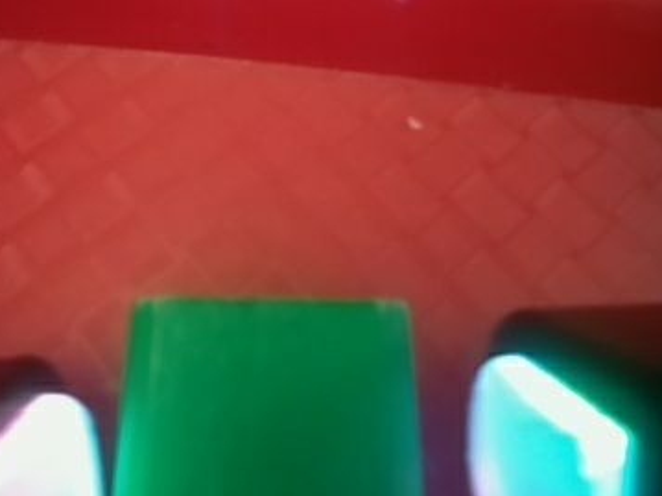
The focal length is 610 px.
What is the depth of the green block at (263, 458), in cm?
6.1
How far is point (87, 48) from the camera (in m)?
0.090
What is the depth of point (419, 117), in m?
0.089
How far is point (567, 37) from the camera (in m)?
0.084
